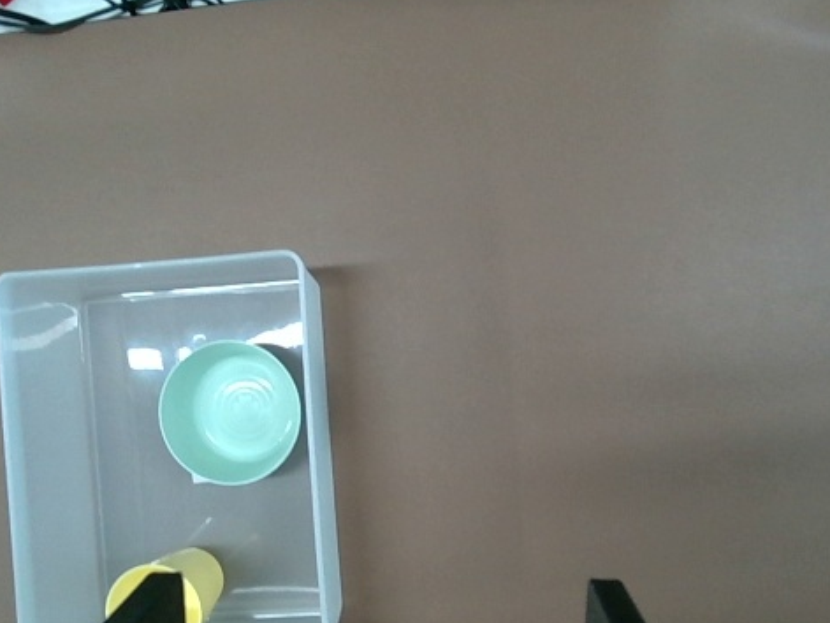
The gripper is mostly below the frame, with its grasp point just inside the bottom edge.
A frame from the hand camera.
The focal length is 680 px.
the cup from gripper fingertips	45 centimetres.
